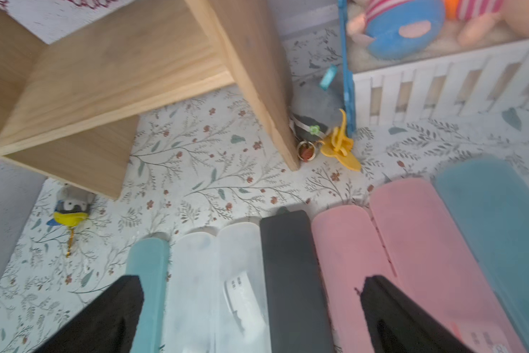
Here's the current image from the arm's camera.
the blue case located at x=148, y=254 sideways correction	left by 175 millimetres
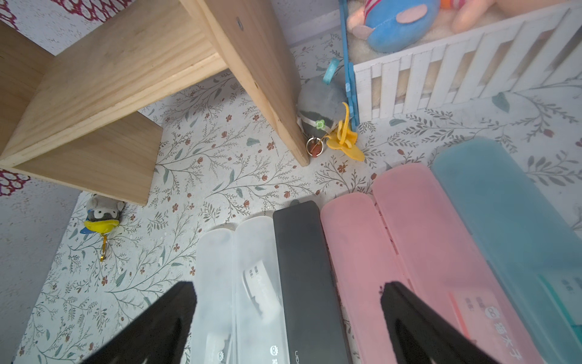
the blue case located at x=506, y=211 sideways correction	right by 242 millimetres
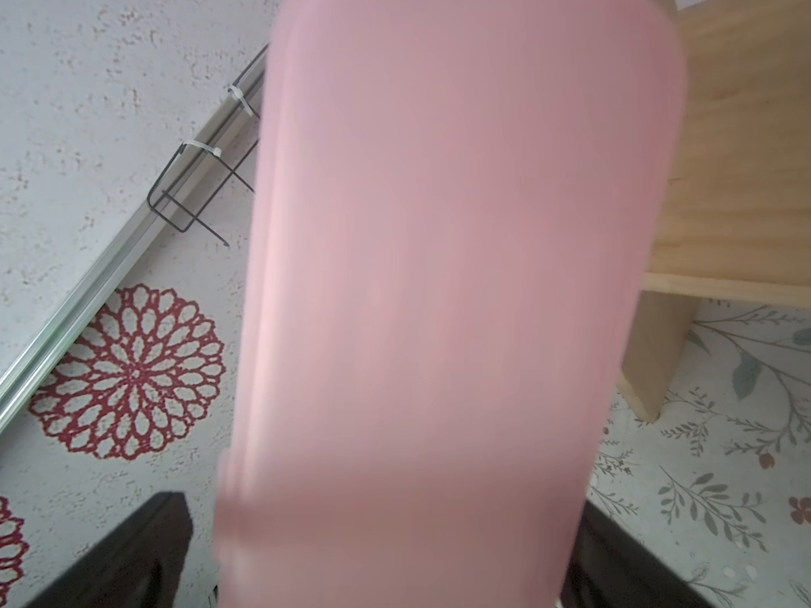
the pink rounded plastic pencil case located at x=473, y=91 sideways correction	right by 17 millimetres
